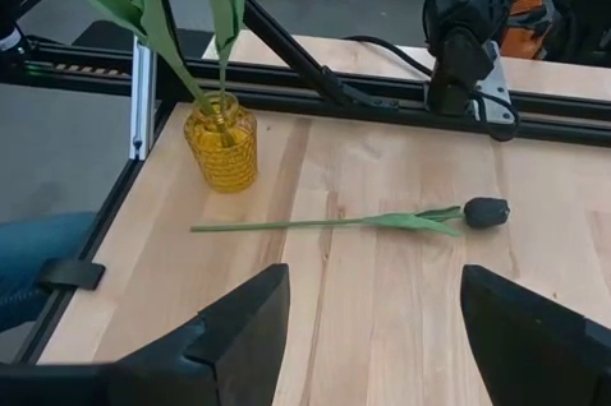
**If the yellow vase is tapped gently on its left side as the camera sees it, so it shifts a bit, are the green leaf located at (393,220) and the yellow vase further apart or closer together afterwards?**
closer together

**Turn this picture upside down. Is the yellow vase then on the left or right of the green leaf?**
right

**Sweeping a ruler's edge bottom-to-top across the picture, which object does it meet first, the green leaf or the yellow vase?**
the green leaf

